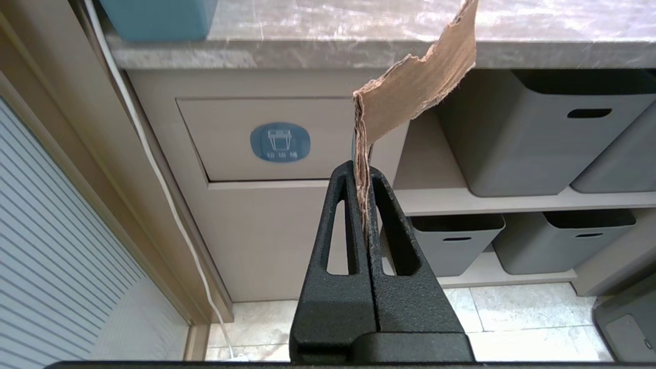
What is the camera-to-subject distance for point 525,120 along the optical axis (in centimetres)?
59.8

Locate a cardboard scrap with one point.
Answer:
(410, 86)

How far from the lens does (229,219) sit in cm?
70.6

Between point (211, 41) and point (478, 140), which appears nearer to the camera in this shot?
point (211, 41)

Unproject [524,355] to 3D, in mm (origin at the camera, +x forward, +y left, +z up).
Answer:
(975, -575, -494)

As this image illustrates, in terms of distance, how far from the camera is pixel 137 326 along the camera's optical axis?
0.626 meters

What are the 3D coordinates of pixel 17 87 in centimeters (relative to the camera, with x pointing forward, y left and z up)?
(35.0, 32.4, 10.4)

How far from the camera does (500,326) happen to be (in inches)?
40.65

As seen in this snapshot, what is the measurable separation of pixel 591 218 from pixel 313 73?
3.213ft

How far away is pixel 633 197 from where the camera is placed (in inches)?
31.53

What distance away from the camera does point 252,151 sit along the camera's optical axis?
575 mm

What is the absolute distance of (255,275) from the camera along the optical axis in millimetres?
918

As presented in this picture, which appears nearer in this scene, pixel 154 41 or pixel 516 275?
pixel 154 41

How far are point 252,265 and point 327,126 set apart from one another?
489 mm

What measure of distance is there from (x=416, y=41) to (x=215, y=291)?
0.774 meters

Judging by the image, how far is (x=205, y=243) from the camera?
0.776m

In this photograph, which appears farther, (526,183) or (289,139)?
(526,183)

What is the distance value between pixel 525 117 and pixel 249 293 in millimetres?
851
